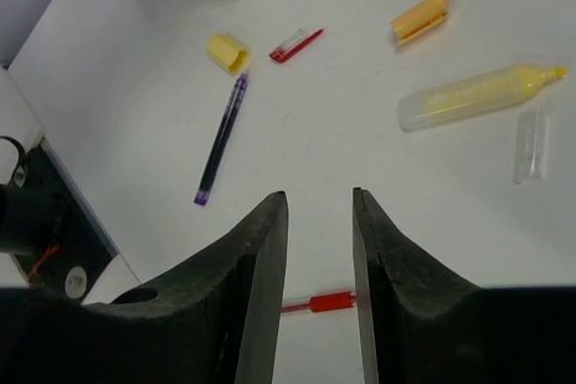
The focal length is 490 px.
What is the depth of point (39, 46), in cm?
60.7
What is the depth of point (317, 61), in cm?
38.6
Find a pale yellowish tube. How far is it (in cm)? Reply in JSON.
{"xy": [505, 87], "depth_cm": 29.7}
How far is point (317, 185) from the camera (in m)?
0.355
